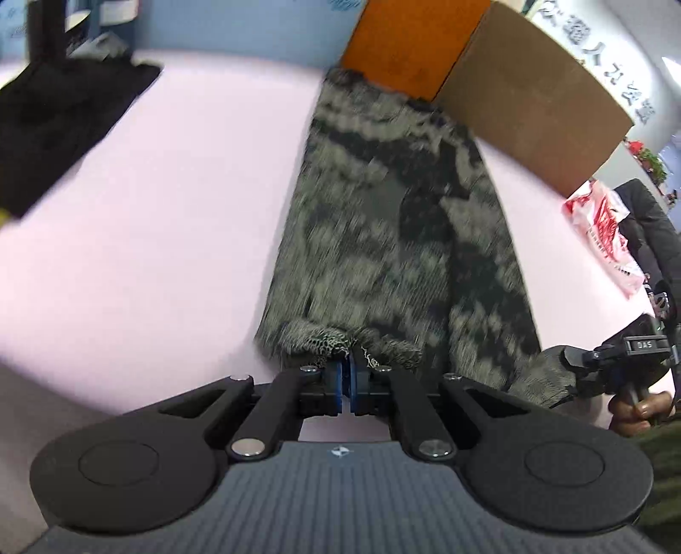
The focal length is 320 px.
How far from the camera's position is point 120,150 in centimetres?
24.7

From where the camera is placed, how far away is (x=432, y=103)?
563mm

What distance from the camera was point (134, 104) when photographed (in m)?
0.291

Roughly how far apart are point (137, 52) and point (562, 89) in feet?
2.715

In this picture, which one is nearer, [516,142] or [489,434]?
[489,434]

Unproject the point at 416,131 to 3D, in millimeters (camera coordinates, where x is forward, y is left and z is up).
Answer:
(460, -121, 243)

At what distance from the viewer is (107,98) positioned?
0.237 metres

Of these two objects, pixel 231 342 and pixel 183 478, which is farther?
pixel 231 342

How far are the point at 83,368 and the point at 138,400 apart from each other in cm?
4.4

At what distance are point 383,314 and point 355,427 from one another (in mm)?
90

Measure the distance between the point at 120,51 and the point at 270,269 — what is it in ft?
1.444

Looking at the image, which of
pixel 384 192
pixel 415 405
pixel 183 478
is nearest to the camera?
pixel 183 478

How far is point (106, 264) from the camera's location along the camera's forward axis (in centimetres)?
18.8

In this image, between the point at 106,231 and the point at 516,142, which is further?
the point at 516,142

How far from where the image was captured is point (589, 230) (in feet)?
1.720

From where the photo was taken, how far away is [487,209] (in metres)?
0.406

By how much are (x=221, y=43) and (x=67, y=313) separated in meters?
0.530

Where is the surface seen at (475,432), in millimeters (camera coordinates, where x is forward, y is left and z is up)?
(65, -32, -35)

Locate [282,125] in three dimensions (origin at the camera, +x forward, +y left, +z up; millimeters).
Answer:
(350, 71, 192)

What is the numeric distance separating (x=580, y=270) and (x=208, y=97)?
65.1cm

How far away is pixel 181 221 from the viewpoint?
9.07 inches

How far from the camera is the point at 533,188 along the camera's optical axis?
55.9cm

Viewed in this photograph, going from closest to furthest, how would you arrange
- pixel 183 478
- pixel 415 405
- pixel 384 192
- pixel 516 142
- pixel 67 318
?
pixel 183 478 → pixel 415 405 → pixel 67 318 → pixel 384 192 → pixel 516 142
